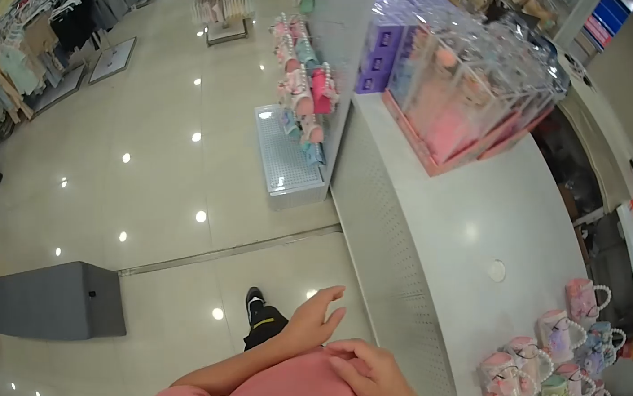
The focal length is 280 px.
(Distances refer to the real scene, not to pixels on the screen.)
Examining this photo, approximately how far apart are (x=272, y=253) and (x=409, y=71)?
4.056ft

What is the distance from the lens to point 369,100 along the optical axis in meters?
0.773

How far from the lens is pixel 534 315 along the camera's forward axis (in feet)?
1.886

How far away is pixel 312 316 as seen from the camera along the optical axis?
425mm

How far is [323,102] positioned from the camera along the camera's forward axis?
0.875 m

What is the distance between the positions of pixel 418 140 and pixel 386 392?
616 millimetres

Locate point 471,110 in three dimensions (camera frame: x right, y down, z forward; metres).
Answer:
(0.328, -0.189, 0.498)

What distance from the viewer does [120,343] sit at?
1299 millimetres

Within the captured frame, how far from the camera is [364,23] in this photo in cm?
57.7

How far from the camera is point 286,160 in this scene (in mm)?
1412

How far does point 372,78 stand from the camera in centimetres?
74.1

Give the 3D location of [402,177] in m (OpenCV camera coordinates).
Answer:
(0.227, -0.055, 0.704)

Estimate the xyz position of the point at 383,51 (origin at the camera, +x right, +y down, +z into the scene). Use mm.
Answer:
(174, -389, 641)

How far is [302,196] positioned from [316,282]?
0.504m

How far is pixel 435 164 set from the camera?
0.666m

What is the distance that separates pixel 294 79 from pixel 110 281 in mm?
1488

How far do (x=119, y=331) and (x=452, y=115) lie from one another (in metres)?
2.017
